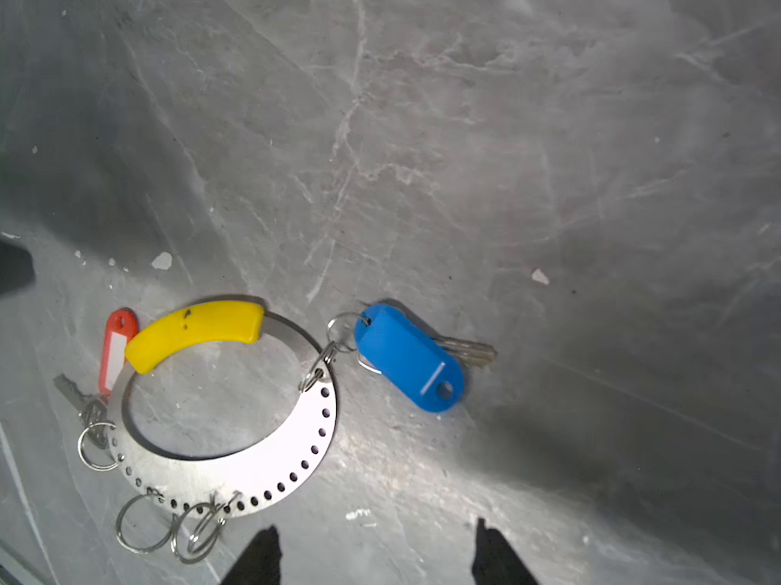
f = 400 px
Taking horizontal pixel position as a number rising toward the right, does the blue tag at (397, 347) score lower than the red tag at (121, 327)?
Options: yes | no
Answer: no
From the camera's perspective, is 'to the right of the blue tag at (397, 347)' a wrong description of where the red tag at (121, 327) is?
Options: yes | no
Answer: yes
